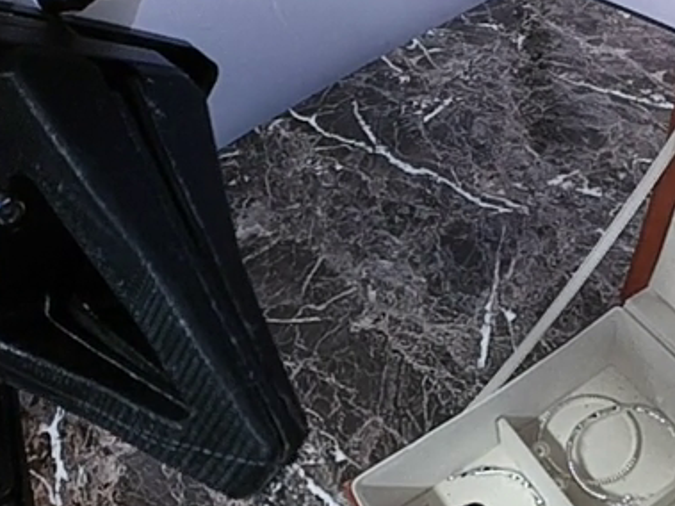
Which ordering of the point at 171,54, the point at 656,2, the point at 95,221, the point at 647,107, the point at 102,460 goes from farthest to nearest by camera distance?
the point at 656,2
the point at 647,107
the point at 102,460
the point at 171,54
the point at 95,221

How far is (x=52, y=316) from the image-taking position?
117 mm

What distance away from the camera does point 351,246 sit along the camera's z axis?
0.47 m

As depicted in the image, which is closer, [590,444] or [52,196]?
[52,196]

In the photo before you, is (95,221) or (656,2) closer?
(95,221)

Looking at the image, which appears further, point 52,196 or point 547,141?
point 547,141

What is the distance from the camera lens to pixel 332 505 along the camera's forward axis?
33.5 centimetres

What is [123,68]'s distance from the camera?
10.8cm

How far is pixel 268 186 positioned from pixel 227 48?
0.17 metres

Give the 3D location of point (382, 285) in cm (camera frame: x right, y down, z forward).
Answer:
(3.2, 2.3, 43.2)

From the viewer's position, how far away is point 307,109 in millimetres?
614

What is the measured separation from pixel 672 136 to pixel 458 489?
211 mm

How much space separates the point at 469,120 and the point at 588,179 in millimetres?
130

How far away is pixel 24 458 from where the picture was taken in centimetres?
41.9

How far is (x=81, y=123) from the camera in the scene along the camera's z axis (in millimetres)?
91

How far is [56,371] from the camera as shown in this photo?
0.10 meters

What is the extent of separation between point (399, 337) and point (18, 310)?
1.016 feet

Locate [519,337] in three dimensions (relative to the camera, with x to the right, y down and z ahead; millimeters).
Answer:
(114, 54, 371)

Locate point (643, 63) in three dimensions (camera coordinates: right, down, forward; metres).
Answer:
(0.289, -0.175, 0.505)

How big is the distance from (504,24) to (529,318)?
379 mm

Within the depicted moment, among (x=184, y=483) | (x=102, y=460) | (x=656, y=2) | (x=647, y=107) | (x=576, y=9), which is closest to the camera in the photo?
(x=184, y=483)

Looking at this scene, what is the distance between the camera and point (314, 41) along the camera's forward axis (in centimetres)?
64.9

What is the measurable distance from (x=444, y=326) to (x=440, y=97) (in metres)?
0.26
